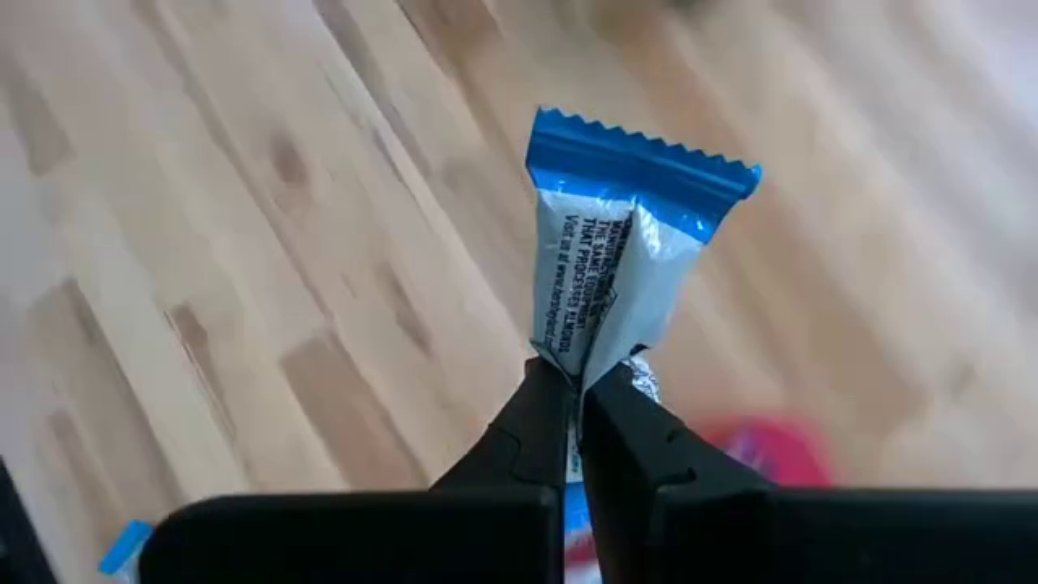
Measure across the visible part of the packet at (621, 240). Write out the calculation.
Real span ≈ 4.3 cm
Opposite edges: (579, 391), (650, 138)
Apparent span = √((650 − 579)² + (391 − 138)²) = 263 px
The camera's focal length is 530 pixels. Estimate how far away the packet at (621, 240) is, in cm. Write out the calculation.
Depth = focal length × real span / apparent span = 530 × 4.3 / 263 = 8.7 cm
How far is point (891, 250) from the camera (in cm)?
28.4
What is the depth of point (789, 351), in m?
0.285
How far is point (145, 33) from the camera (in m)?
0.341
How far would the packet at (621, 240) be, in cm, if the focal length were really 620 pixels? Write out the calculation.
Depth = focal length × real span / apparent span = 620 × 4.3 / 263 = 10.1 cm
